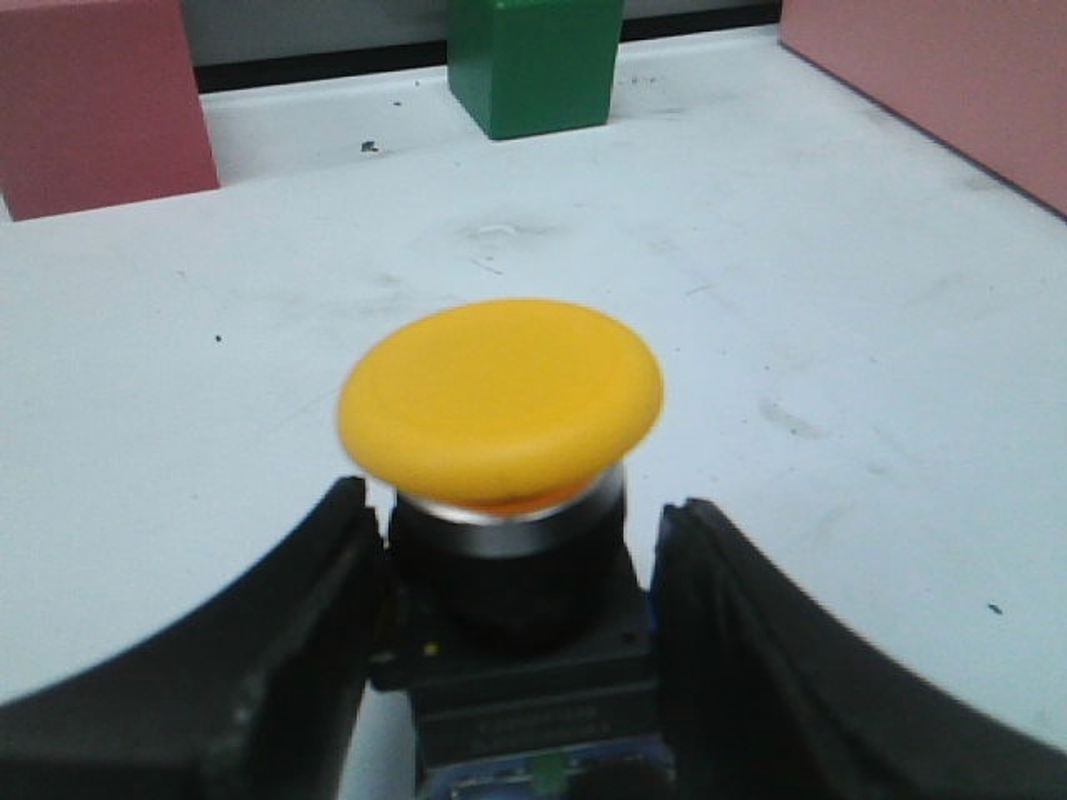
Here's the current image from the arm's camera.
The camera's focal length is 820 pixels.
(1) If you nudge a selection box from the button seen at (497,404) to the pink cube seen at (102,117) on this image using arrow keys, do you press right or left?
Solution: left
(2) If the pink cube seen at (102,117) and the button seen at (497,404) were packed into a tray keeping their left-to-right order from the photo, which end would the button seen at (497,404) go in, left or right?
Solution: right
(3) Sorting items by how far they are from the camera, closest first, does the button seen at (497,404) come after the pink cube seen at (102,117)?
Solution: no
